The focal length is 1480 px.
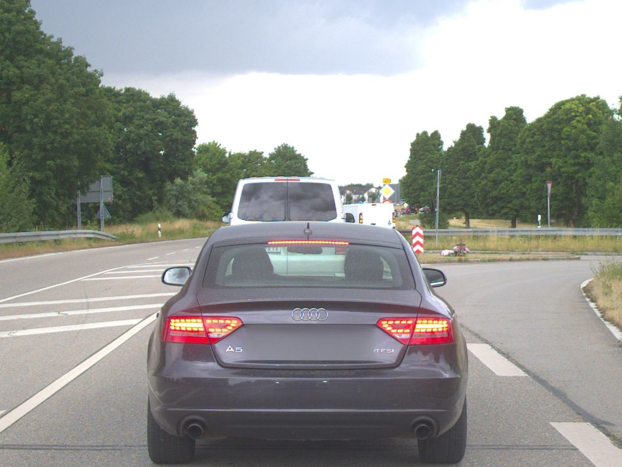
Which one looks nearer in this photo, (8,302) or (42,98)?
(8,302)

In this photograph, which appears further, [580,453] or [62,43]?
[62,43]

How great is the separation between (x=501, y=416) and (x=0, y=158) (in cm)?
4552

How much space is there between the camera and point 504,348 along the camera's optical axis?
15866 millimetres

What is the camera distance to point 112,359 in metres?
14.6

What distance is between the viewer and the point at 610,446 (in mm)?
9358

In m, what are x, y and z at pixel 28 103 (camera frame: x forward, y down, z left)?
(66.32, -5.75, 12.57)

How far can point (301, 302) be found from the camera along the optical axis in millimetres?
7701

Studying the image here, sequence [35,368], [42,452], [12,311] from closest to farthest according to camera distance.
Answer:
[42,452] → [35,368] → [12,311]

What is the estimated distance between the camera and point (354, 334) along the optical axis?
7639 millimetres

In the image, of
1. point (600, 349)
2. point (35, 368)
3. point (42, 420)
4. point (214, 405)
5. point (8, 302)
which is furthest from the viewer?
point (8, 302)

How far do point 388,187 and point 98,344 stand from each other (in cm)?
6074

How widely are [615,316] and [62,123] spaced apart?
48550mm

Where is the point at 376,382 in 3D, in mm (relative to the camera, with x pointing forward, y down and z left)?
(7687, 765, -341)

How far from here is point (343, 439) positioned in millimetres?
7628

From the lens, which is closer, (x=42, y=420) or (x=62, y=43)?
(x=42, y=420)

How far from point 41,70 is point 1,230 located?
1728 centimetres

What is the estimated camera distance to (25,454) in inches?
357

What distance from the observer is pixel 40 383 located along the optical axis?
41.5 ft

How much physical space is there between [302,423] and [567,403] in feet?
14.1

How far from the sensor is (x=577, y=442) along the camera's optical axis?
9576mm

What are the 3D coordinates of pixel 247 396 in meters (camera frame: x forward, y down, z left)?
(7.53, 0.82, 0.32)

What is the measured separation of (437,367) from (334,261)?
2.54 ft
